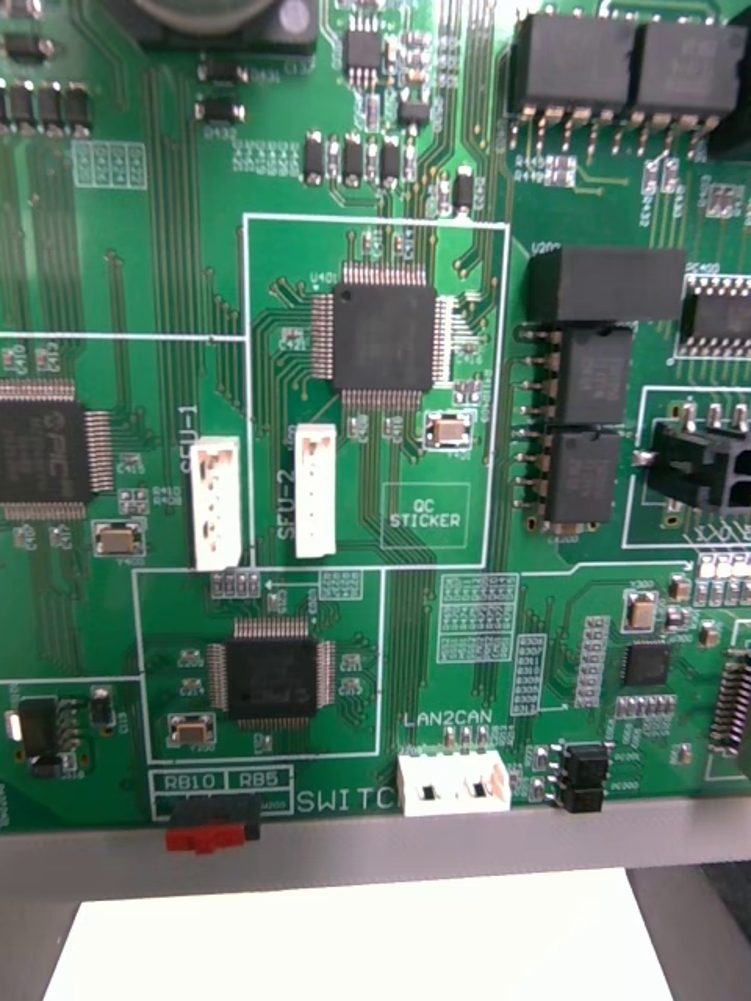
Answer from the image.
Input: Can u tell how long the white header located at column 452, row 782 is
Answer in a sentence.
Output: At full length, the white header located at column 452, row 782 measures close to 1.3 centimeters.
